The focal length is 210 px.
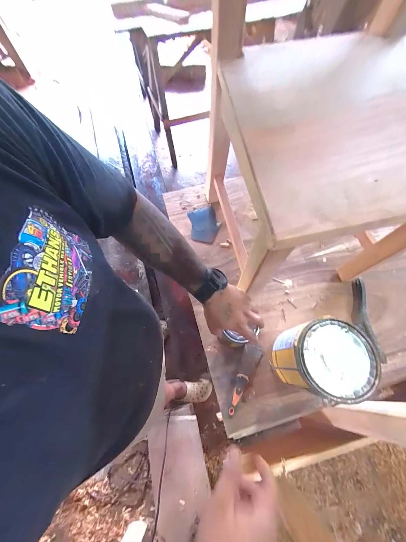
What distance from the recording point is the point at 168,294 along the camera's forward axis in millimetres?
1252

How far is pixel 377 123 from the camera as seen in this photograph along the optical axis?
33.6cm

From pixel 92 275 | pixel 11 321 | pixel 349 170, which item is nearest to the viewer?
pixel 11 321

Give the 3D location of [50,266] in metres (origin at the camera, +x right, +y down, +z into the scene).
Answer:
(-0.136, -0.004, 0.188)

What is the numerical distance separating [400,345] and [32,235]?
0.906 metres

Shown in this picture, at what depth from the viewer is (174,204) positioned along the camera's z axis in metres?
0.825

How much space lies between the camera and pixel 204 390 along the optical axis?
1.190 meters

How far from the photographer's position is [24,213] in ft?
0.572

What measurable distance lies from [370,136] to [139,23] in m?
1.312

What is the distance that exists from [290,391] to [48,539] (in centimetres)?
141.8

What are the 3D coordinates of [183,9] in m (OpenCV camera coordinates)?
(-0.083, -1.087, 0.881)

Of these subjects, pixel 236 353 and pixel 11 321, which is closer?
pixel 11 321

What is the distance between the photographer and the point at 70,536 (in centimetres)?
101.1

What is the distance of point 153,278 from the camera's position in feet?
4.218

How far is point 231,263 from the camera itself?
739 millimetres

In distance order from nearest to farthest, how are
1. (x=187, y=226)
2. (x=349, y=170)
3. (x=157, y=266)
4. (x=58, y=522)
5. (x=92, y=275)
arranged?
(x=92, y=275) < (x=349, y=170) < (x=157, y=266) < (x=187, y=226) < (x=58, y=522)

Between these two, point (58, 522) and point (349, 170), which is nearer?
point (349, 170)

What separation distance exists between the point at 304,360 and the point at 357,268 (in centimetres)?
36.7

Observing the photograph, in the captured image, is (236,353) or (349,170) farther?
(236,353)

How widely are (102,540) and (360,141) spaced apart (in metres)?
1.775

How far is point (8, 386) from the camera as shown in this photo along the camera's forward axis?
0.515 feet

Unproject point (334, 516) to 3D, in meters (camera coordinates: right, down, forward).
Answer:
(0.668, 1.242, 1.075)

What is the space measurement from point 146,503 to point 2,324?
1443 millimetres
